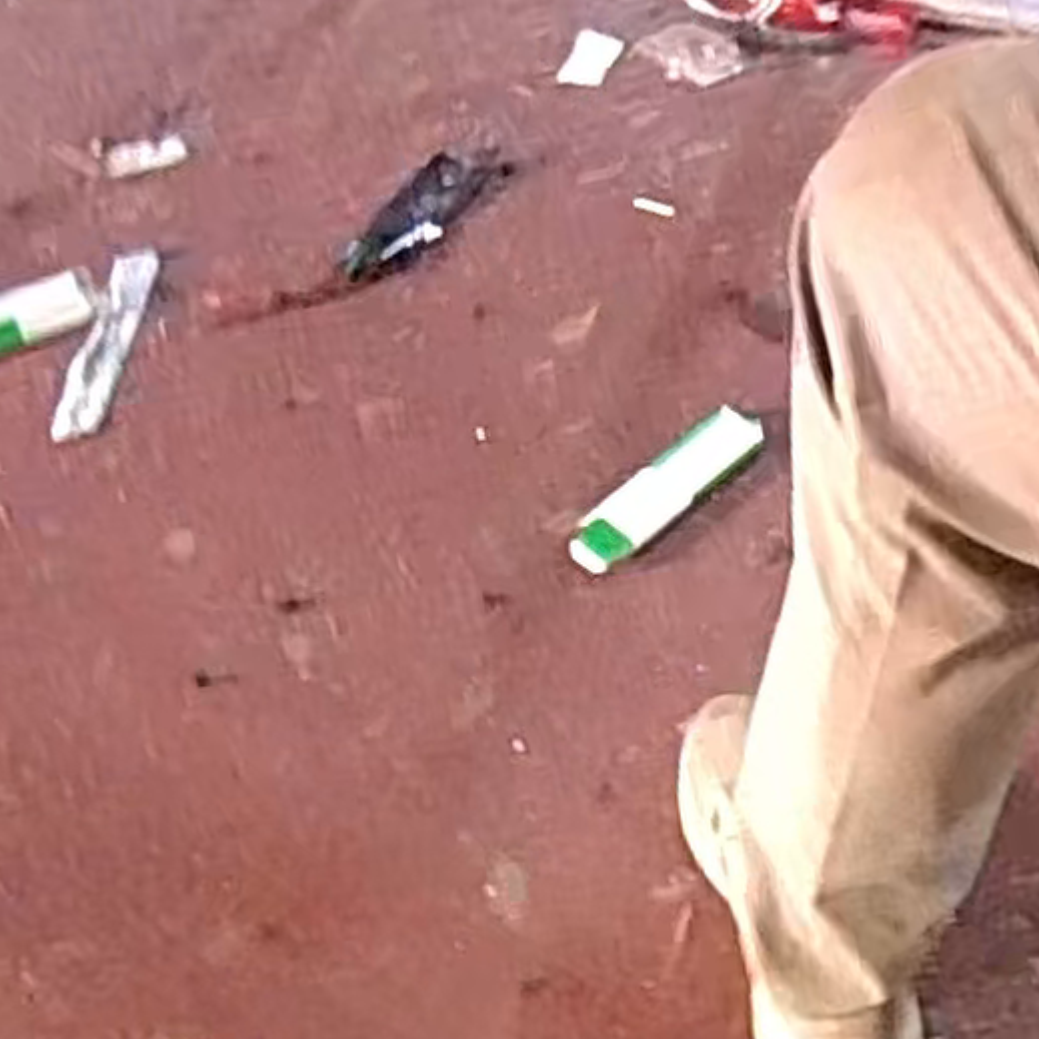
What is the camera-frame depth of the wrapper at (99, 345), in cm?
130.3
